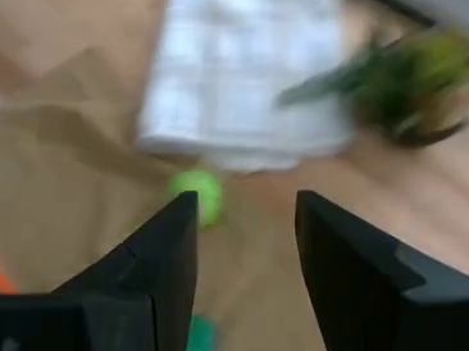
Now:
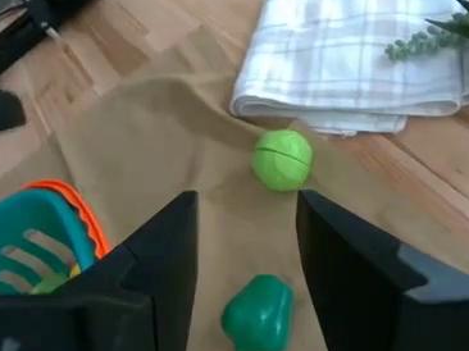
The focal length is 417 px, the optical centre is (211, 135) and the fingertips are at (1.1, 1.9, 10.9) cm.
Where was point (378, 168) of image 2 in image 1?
[278, 203]
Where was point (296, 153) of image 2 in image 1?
[208, 190]
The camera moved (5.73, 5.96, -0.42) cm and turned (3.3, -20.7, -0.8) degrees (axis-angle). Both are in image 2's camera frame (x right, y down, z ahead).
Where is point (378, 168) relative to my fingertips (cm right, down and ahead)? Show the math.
In image 1: (278, 203)
Lens distortion: small
Corrected for the turn = (278, 203) rotated by (-3.3, 20.7, 0.8) degrees = (451, 242)
Parallax in y = 242 - 168 = 74 px
Pixels from centre = 242 - 135 = 107 px
Depth = (focal length * move down - pixels from centre * move ahead) / parallax = (417 * 5.96 - 107 * (-0.42)) / 74 = (2485.32 - (-44.94)) / 74 = 2530.26 / 74 = 34.2 cm
Right of the camera = (x - centre x) * depth / focal length = (378 - 211) * 34.2 / 417 = 13.7 cm
Down from the camera = (y - centre y) * depth / focal length = (168 - 135) * 34.2 / 417 = 2.7 cm
Offset = (right, down, depth) - fingertips = (13.7, 2.7, 34.2) - (1.1, 1.9, 10.9) = (12.6, 0.8, 23.3) cm
Between the fingers? no
